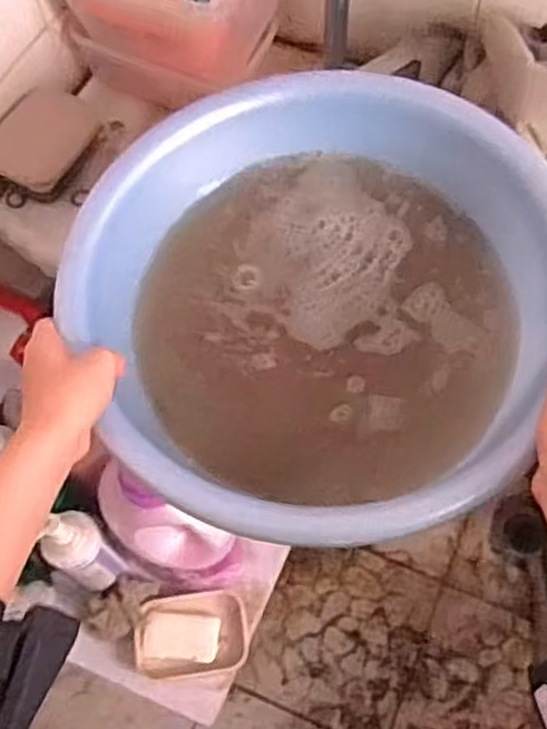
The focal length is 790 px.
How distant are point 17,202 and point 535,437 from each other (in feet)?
1.834

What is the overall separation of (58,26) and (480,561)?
108.9 centimetres

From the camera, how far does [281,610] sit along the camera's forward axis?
53.54 inches

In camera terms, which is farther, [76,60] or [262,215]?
[76,60]

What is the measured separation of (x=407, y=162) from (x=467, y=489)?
0.313 metres

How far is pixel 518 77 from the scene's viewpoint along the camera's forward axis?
629 millimetres

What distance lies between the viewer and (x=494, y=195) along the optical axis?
2.102 feet

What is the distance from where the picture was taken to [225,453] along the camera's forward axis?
600mm

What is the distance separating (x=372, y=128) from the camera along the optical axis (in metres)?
0.676

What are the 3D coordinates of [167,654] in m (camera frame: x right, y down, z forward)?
(-0.126, 0.350, 0.959)

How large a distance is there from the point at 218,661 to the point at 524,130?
697 millimetres

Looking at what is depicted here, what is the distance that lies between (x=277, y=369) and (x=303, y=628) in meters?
0.851

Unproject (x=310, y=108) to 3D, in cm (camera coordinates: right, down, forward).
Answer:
(3.2, -21.4, 66.6)

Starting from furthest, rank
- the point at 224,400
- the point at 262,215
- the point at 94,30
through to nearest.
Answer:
1. the point at 94,30
2. the point at 262,215
3. the point at 224,400

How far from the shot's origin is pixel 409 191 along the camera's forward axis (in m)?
0.676

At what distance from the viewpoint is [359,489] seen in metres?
0.591

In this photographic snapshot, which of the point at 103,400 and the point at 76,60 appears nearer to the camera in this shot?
the point at 103,400

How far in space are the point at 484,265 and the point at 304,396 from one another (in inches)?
7.26

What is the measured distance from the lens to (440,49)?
74.5 cm

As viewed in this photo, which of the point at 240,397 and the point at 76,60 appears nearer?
the point at 240,397

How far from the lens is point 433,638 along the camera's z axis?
4.425 feet

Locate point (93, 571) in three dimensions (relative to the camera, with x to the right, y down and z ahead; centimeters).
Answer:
(-20.2, 23.4, 90.5)

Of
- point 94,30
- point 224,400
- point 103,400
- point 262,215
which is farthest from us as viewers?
point 94,30
